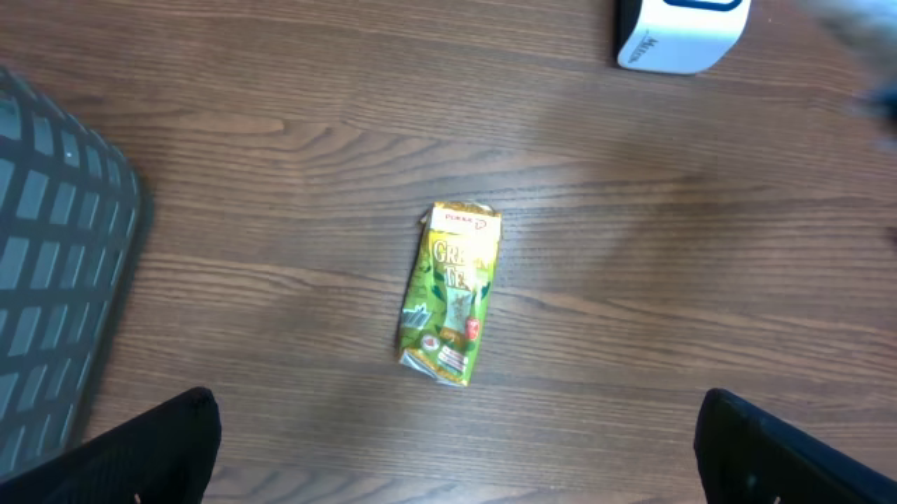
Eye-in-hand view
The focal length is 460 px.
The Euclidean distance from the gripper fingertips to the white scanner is 38.9 cm.
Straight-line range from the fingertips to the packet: 24.4 cm.
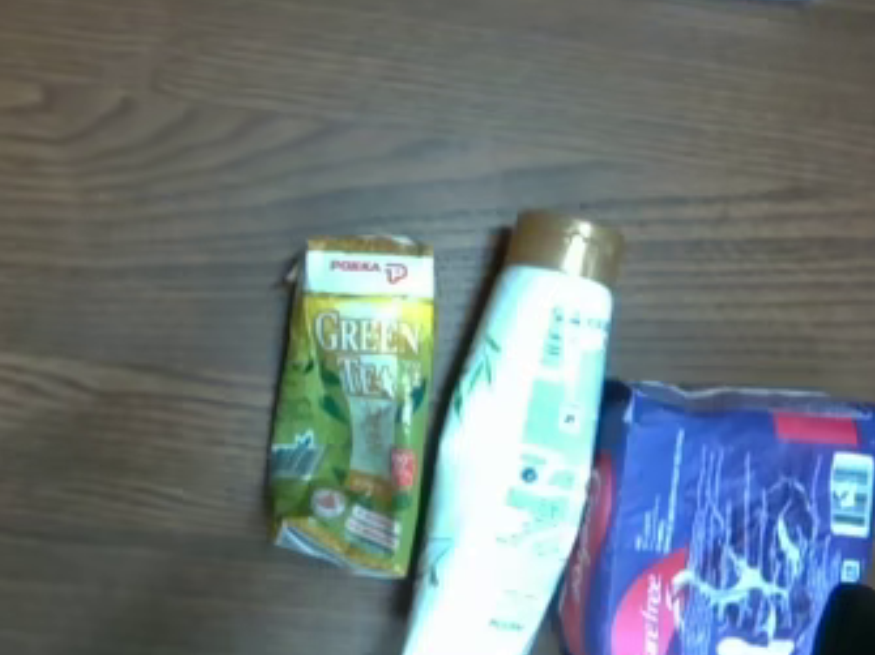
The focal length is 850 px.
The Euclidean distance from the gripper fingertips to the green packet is 24.8 cm.
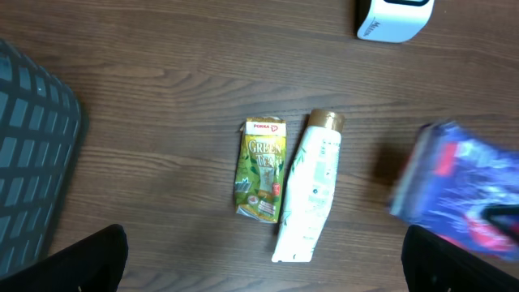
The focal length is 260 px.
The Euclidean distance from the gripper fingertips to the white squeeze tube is 26.4 cm.
